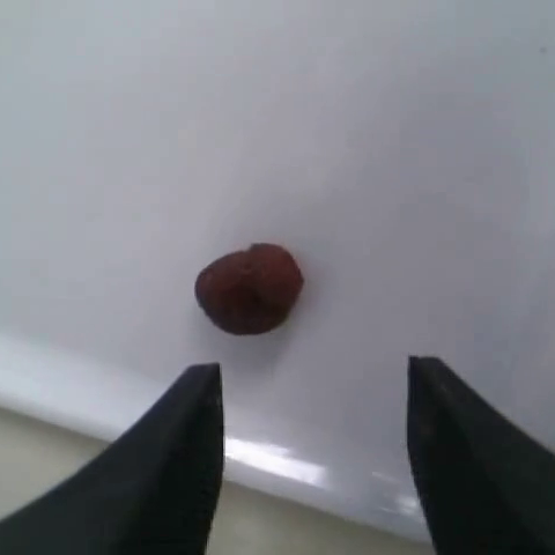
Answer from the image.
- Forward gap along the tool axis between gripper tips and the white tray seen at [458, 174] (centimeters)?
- The white tray seen at [458, 174] is 4.6 cm ahead.
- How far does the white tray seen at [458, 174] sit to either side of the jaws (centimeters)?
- Close to 3.8 cm to the right.
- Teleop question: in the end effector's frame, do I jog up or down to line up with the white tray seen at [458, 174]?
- To aim directly at the white tray seen at [458, 174], the end effector must shift, in its own frame, up.
